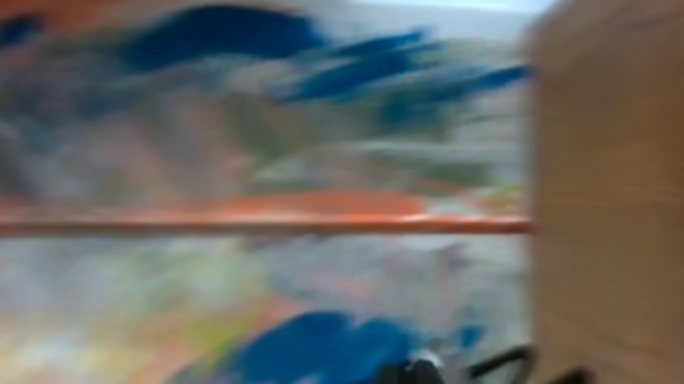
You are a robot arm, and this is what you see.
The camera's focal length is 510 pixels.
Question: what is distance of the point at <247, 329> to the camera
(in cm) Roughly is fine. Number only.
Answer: 99

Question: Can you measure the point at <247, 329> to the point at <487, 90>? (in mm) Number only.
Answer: 663

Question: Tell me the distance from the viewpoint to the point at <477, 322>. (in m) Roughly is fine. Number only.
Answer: 1.00

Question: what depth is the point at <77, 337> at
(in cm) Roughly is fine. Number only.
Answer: 98

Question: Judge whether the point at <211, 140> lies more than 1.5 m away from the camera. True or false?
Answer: False.

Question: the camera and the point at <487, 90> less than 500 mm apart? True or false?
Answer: False.

